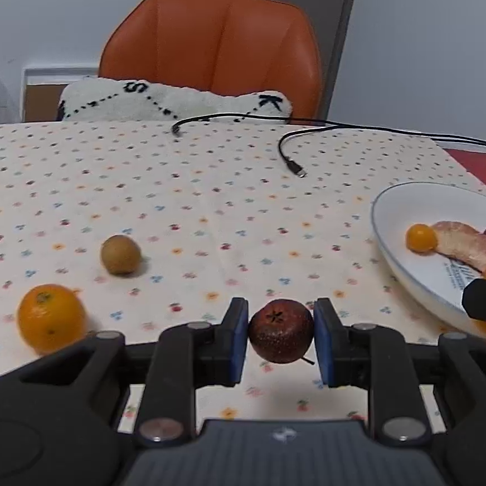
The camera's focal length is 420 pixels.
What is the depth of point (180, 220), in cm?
32.9
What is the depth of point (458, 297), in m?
0.296
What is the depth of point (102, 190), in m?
0.345
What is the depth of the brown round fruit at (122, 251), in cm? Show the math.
Real size ≈ 2.8 cm
Edge pixels: (122, 234), (122, 277)
Size in the image = 277 - 234 = 43 px
Distance from the camera = focal length · real size / size in the image = 420 · 2.8 / 43 = 27.3 cm
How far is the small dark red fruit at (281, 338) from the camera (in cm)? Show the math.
Real size ≈ 2.3 cm
Edge pixels: (281, 299), (281, 364)
Size in the image = 364 - 299 = 65 px
Distance from the camera = focal length · real size / size in the image = 420 · 2.3 / 65 = 14.9 cm
